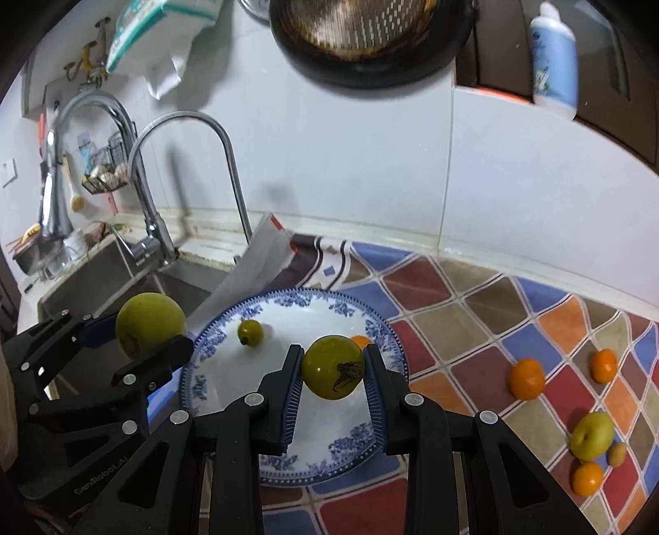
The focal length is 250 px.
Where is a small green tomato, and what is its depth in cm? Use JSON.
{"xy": [333, 368], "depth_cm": 10.9}
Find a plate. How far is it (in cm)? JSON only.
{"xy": [288, 469], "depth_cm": 14.9}
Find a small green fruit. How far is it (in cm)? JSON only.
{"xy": [250, 333], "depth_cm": 24.6}
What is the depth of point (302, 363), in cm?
11.6
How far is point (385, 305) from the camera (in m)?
0.30
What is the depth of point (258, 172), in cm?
35.4
